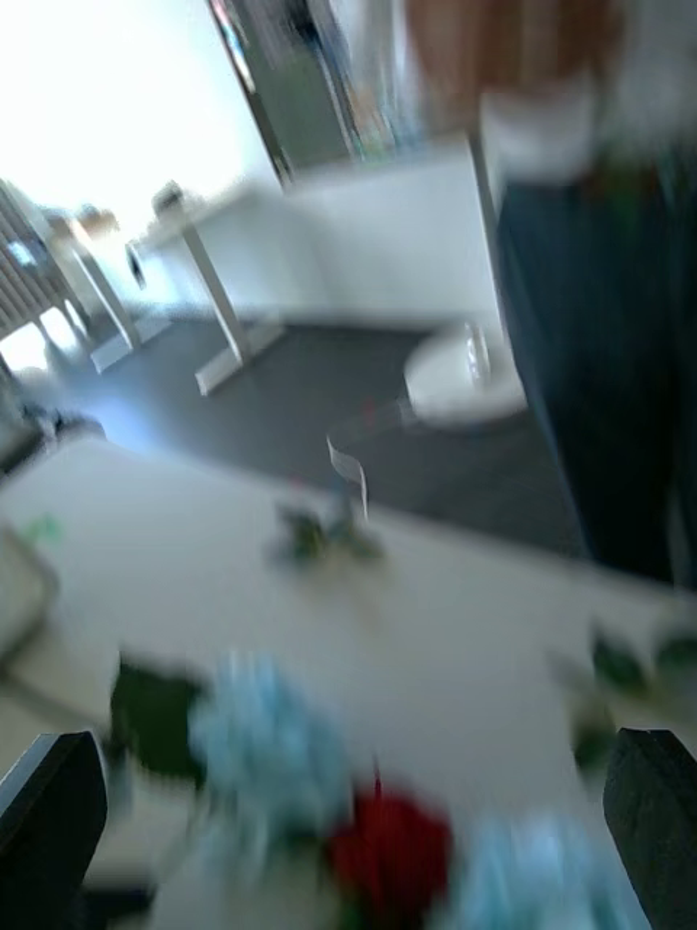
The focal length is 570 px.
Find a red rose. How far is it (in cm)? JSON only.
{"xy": [392, 853], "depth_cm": 31.1}
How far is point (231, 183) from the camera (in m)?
2.565
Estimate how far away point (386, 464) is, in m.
1.881
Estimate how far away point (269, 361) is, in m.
2.757
